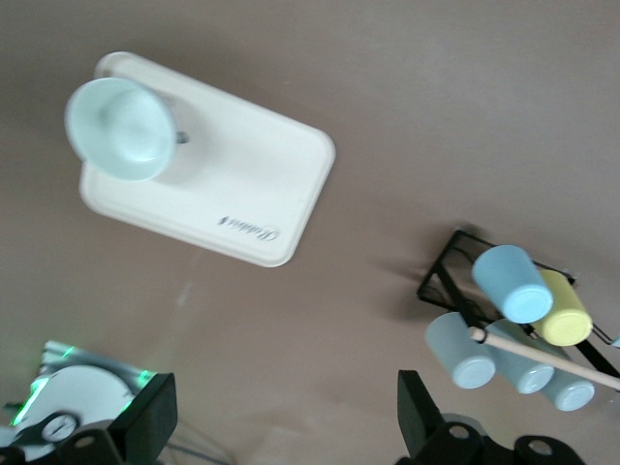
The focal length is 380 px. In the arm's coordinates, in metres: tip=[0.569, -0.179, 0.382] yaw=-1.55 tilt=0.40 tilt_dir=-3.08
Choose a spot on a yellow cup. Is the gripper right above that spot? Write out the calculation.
Yellow cup: at (567, 325)
Going straight down, the gripper lands at: (298, 148)
Gap right in the image ≈ 0.319 m
Gap up in the image ≈ -0.180 m
Image right, in the arm's axes = (cos(yaw), sin(yaw)) = (cos(-1.55), sin(-1.55)) = (0.021, -1.000)
Image up, in the arm's axes = (-sin(yaw), cos(yaw)) = (1.000, 0.021)
Move = gap right · image right + gap up · image up = 0.319 · (0.021, -1.000) + (-0.180) · (1.000, 0.021) = (-0.173, -0.323) m
Target = tip + move = (0.569, -0.179) + (-0.173, -0.323) = (0.396, -0.502) m
Distance to move = √((-0.173)² + (-0.323)²) = 0.366 m
Lined up (within 0.02 m)? 0.366 ≥ 0.02, so no
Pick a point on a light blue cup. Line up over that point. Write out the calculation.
Light blue cup: at (505, 271)
Going straight down, the gripper lands at: (298, 148)
Gap right in the image ≈ 0.250 m
Gap up in the image ≈ -0.127 m
Image right, in the arm's axes = (cos(yaw), sin(yaw)) = (cos(-1.55), sin(-1.55)) = (0.021, -1.000)
Image up, in the arm's axes = (-sin(yaw), cos(yaw)) = (1.000, 0.021)
Move = gap right · image right + gap up · image up = 0.250 · (0.021, -1.000) + (-0.127) · (1.000, 0.021) = (-0.122, -0.253) m
Target = tip + move = (0.569, -0.179) + (-0.122, -0.253) = (0.447, -0.432) m
Distance to move = √((-0.122)² + (-0.253)²) = 0.281 m
Lined up before moving (within 0.02 m)? 0.281 ≥ 0.02, so no
